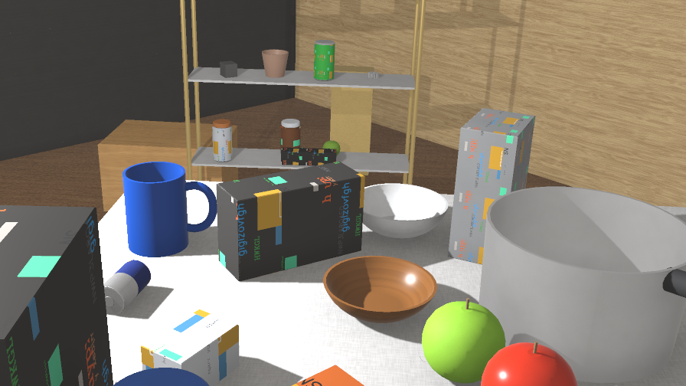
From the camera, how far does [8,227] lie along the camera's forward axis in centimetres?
45.5

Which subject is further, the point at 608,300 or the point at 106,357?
the point at 608,300

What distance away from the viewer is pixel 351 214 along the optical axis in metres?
0.894

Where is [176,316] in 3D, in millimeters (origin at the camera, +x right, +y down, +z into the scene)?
(-170, 126, 770)

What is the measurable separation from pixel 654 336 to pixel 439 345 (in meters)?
0.200

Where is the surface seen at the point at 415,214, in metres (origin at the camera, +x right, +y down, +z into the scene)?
(0.097, 0.028, 1.010)

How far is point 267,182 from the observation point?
85.4cm

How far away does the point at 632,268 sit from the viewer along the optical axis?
0.821 metres

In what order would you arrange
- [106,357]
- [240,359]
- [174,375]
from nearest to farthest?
1. [174,375]
2. [106,357]
3. [240,359]

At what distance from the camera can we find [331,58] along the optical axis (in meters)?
2.409

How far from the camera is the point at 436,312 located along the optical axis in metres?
0.682

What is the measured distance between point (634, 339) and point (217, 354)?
14.63 inches

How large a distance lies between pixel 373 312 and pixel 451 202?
37.6 cm

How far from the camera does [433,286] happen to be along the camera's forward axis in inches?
30.90

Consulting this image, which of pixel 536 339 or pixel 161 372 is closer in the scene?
pixel 161 372

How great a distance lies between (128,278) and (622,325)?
48.3 centimetres

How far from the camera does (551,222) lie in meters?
0.842

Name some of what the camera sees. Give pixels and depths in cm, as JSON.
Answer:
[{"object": "battery", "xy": [125, 286], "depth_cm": 76.8}, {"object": "bowl", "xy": [380, 288], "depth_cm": 82.8}, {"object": "box", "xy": [487, 175], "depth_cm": 85.9}, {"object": "pot", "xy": [581, 301], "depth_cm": 66.3}]
